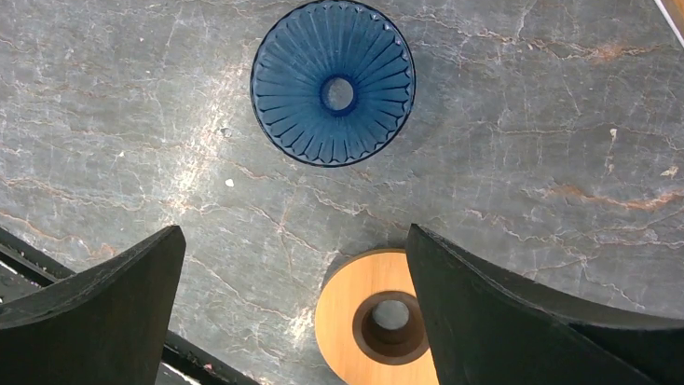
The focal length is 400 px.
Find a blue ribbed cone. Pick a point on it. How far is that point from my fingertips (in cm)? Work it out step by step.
Where the fingertips would meet: pixel (293, 235), depth ~ 14.9 cm
Blue ribbed cone: pixel (335, 42), depth ~ 26.1 cm
Ahead = object depth - fingertip depth = 26.1 - 14.9 = 11.2 cm
Right of the fingertips ~ 2.5 cm
Down from the fingertips ~ -11.3 cm
Straight-line distance = sqrt(ahead**2 + right**2 + down**2) = sqrt(11.2**2 + 2.5**2 + (-11.3)**2) = 16.1 cm
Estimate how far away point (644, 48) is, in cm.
27.3
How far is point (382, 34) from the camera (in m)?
0.230
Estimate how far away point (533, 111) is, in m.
0.290
